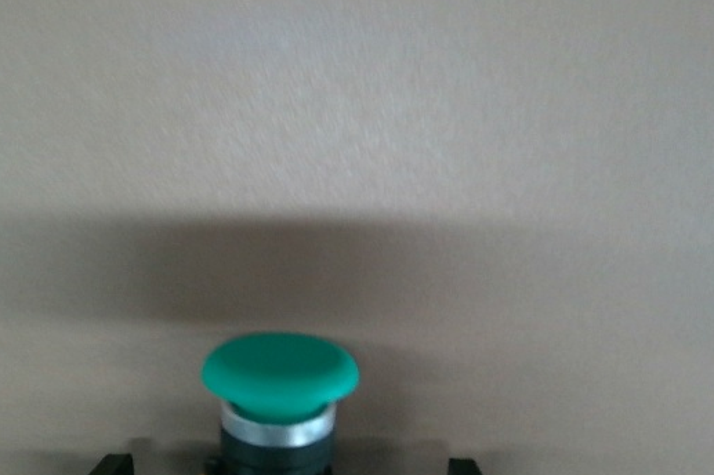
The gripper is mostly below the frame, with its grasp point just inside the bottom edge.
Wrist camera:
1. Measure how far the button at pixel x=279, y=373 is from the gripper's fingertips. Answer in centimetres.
It measures 4.8 cm.
